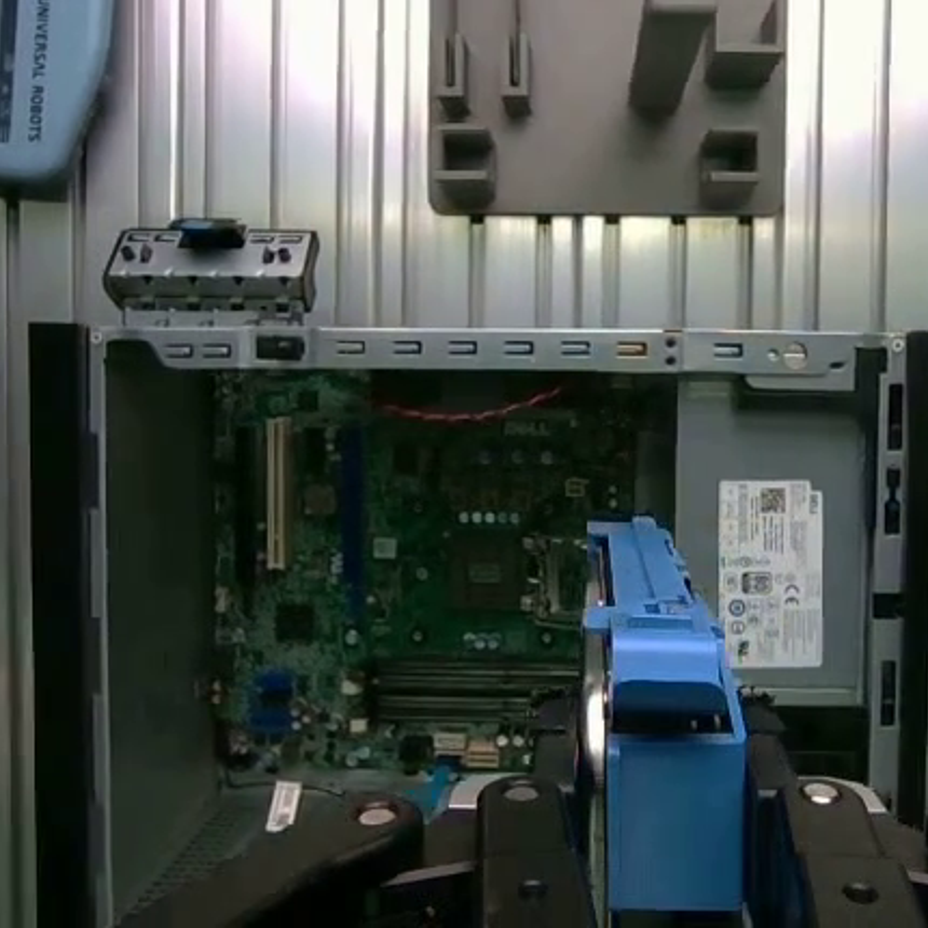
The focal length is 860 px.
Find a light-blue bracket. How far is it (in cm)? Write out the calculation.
Location: (676, 732)
Endpoints: (608, 721), (740, 709)
Span in pixels = √((740 − 608)² + (721 − 709)²) = 133 px
Real span ≈ 2.1 cm
Distance = focal length × real span / span in pixels = 860 × 2.1 / 133 = 13.6 cm
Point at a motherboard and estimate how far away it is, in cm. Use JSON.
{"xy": [406, 512], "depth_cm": 49.1}
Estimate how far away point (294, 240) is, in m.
0.381
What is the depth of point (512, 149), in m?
0.497
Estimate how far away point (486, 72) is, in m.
0.494
